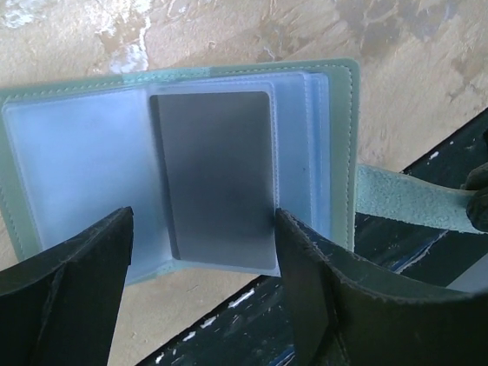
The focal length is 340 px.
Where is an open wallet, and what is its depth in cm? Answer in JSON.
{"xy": [341, 140], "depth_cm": 12.7}
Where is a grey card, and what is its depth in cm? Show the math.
Pixel: (215, 170)
Opposite edges: (166, 183), (272, 179)
Span in pixels = sqrt((272 - 166)**2 + (183 - 179)**2) = 106 px
Physical span ~ 4.9 cm
Distance = focal length * physical span / span in pixels = 340 * 4.9 / 106 = 15.7 cm
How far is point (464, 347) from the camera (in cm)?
4.0
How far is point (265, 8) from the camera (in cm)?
16.1
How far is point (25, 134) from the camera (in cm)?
13.8
